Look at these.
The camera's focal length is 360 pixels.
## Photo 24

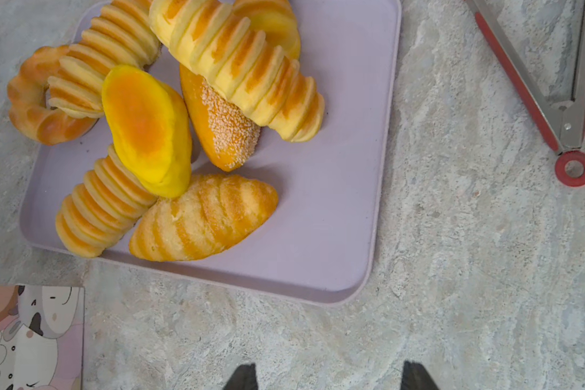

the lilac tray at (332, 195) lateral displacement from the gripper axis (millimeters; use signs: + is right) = 8
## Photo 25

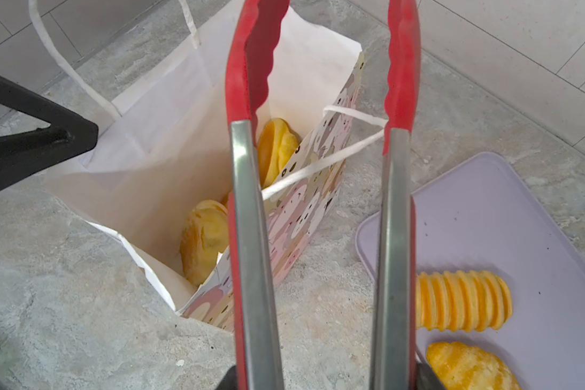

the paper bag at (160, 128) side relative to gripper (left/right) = left
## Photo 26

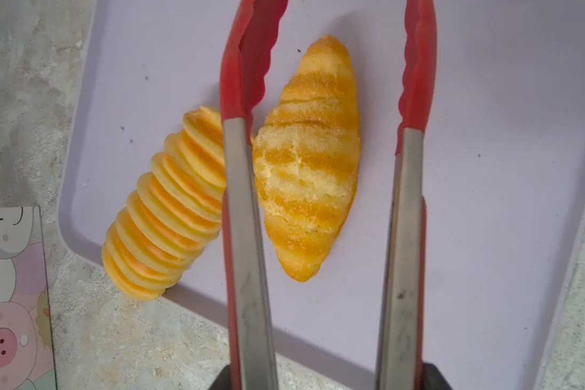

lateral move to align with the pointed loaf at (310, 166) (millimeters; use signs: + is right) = -7
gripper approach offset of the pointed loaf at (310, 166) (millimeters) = 119
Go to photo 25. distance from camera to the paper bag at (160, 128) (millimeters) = 288
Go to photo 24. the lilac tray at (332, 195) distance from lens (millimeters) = 304
